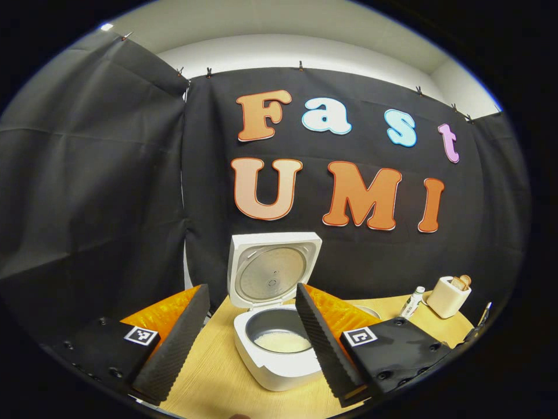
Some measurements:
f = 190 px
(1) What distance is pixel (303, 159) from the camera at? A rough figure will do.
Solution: 0.78m.
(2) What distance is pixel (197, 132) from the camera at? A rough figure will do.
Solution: 0.82m.
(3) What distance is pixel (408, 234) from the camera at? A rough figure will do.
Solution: 0.75m.
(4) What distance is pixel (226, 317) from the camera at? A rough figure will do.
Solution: 0.58m.
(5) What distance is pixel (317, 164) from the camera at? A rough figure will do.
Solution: 0.78m.
